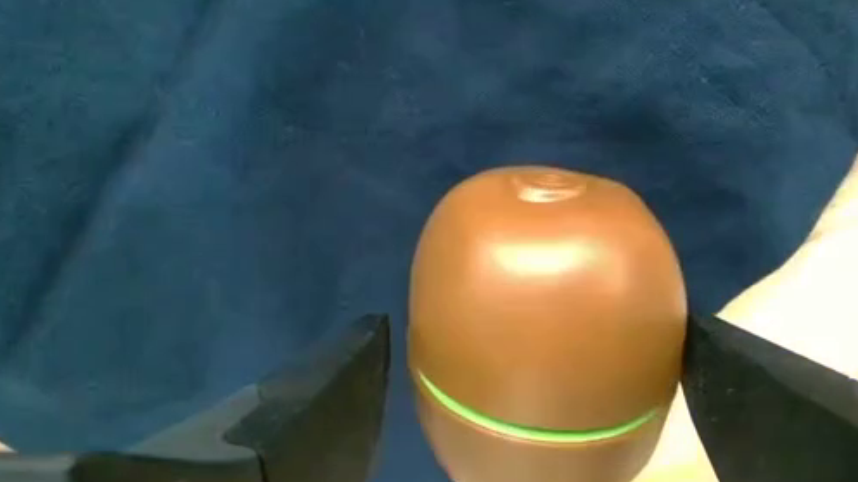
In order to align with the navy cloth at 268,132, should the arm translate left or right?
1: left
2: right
1

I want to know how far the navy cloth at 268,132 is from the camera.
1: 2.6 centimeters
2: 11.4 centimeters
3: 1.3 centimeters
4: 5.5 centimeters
2

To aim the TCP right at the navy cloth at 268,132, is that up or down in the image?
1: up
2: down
1

